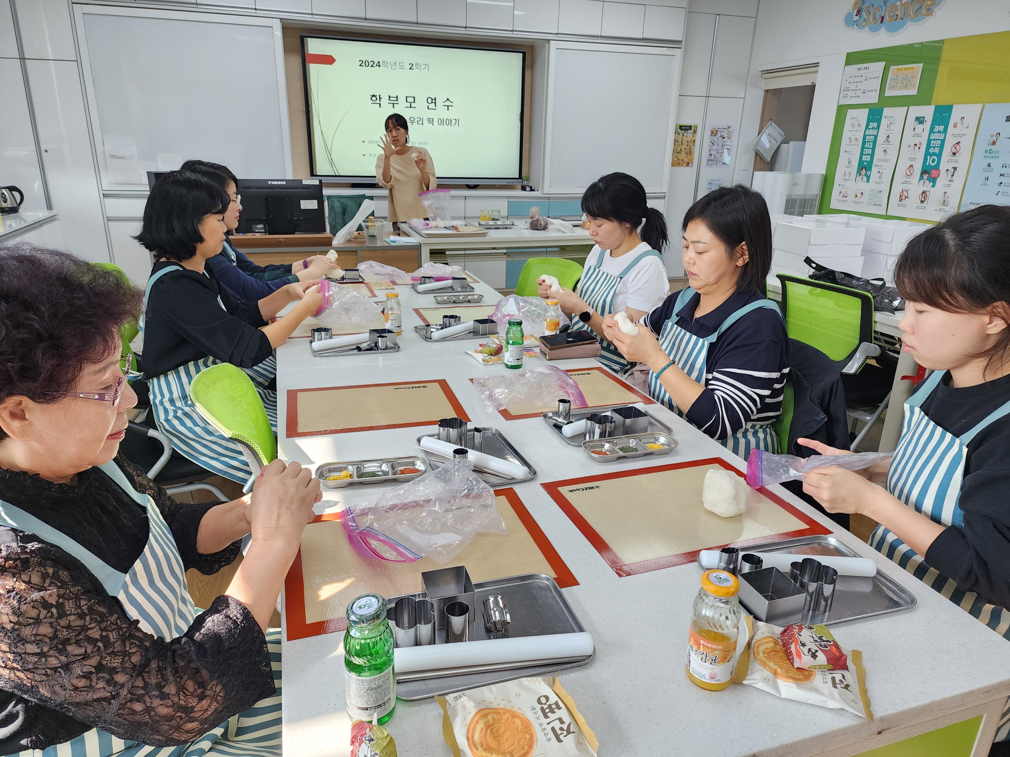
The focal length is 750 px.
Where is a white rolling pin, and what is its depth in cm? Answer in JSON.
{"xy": [492, 651], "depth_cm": 93.1}
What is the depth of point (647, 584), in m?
1.10
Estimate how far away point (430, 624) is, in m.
0.97
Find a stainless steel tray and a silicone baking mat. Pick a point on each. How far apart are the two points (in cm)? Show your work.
Stainless steel tray: pixel (848, 586), depth ≈ 110.5 cm
Silicone baking mat: pixel (361, 575), depth ≈ 111.1 cm
Difference in the image plane ≈ 71.5 cm
Depth difference = 111.1 - 110.5 = 0.6 cm
Total distance = sqrt(difference in the image plane^2 + depth difference^2) = sqrt(71.5^2 + 0.6^2) = 71.5 cm
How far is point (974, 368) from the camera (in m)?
1.29
